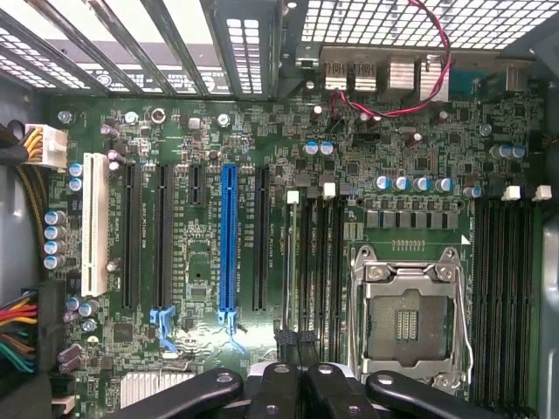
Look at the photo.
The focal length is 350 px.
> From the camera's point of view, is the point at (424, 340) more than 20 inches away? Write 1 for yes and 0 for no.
0
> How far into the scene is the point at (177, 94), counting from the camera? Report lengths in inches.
approximately 8 inches
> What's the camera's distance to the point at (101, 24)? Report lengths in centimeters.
approximately 13 centimeters
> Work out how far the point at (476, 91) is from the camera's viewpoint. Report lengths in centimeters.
approximately 22 centimeters
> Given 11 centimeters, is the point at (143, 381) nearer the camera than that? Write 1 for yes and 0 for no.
0
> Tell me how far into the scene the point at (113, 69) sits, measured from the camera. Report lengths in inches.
approximately 7 inches
